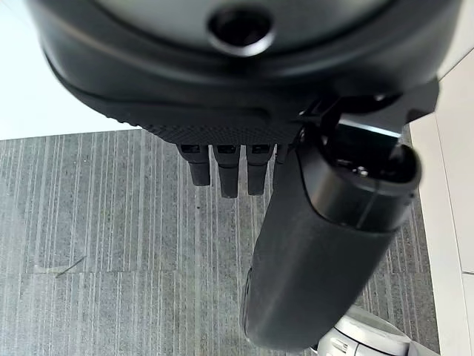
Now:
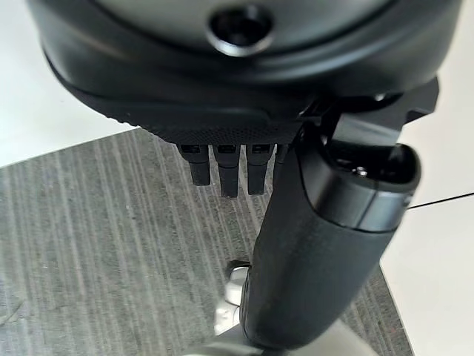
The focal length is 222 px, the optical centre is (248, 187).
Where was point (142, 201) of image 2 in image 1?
[209, 193]
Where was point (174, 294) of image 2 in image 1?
[219, 288]
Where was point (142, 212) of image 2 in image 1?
[206, 204]
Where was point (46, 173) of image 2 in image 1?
[130, 146]
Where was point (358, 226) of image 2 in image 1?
on the gripper
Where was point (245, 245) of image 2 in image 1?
hidden
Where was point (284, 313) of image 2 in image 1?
on the gripper
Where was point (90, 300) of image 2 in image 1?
[144, 273]
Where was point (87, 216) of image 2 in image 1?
[158, 195]
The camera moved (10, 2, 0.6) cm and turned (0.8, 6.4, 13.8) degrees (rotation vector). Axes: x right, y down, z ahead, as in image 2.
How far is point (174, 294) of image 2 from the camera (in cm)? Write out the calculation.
Same point in image 1: (219, 288)
Lens distortion: small
Without the rotation = (219, 288) rotated by (-0.8, -6.4, -13.8) degrees = (219, 300)
Parallax in x = 219 - 174 = 45 px
Pixels from centre = 219 - 248 = -29 px
Depth = (focal length · move right - pixels from centre · move ahead) / parallax = (222 · 10 - (-29) · 0.6) / 45 = (2220 - (-17.4)) / 45 = 2237.4 / 45 = 49.7 cm
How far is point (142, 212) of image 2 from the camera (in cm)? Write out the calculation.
Same point in image 1: (206, 204)
Lens distortion: small
Without the rotation = (206, 204) rotated by (-0.8, -6.4, -13.8) degrees = (186, 220)
Parallax in x = 186 - 142 = 44 px
Pixels from centre = 186 - 248 = -62 px
Depth = (focal length · move right - pixels from centre · move ahead) / parallax = (222 · 10 - (-62) · 0.6) / 44 = (2220 - (-37.2)) / 44 = 2257.2 / 44 = 51.3 cm
